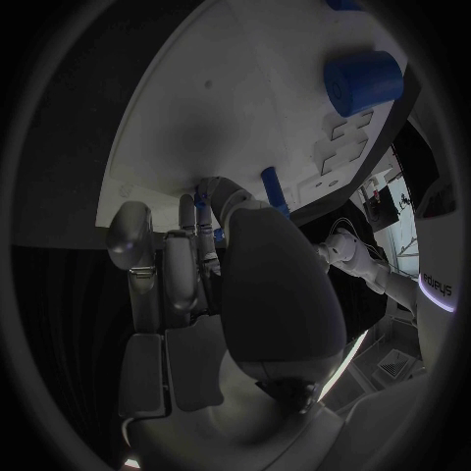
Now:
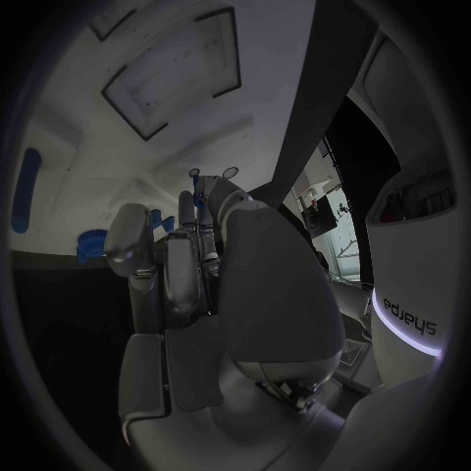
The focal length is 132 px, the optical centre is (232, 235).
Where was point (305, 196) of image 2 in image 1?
[367, 187]
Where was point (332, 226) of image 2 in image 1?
[394, 219]
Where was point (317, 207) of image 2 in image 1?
[379, 198]
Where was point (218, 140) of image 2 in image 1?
[336, 169]
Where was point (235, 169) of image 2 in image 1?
[335, 180]
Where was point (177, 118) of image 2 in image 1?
[333, 167]
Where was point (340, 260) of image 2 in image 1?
[401, 260]
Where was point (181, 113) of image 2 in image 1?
[335, 165]
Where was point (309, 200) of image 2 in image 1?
[371, 191]
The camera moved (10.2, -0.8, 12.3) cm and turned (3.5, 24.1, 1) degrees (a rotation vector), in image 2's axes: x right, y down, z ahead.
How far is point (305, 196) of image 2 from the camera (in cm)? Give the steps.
In image 1: (367, 187)
Lens distortion: too large to triangulate
Depth ≈ 154.6 cm
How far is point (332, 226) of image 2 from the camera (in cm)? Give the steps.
In image 1: (394, 219)
Lens distortion: too large to triangulate
Depth ≈ 136.9 cm
